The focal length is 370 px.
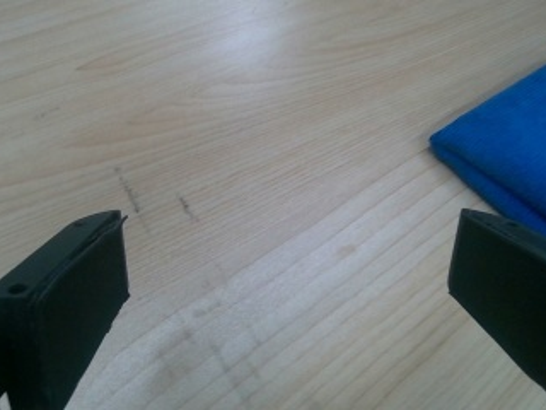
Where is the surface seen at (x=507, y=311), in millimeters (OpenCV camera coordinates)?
(50, 23, 83)

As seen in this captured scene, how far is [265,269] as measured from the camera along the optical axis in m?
0.167

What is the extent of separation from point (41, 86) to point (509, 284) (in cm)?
23.8

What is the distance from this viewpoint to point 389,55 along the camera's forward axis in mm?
256

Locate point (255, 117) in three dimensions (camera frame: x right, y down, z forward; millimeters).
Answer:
(-11, -51, 213)

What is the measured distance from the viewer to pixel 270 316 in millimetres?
157

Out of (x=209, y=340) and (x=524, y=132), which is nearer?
(x=209, y=340)

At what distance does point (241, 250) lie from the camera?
0.170m

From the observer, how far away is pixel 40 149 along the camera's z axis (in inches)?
7.21

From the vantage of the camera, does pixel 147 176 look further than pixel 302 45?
No

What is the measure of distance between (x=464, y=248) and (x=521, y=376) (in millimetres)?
104

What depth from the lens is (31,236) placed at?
16.0 cm

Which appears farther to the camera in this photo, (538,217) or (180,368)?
(538,217)

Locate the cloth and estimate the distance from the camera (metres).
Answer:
[541,154], 0.196 metres

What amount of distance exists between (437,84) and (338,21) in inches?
3.30

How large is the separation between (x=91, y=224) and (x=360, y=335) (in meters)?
0.121

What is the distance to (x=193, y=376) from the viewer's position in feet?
0.463

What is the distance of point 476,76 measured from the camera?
0.256 m
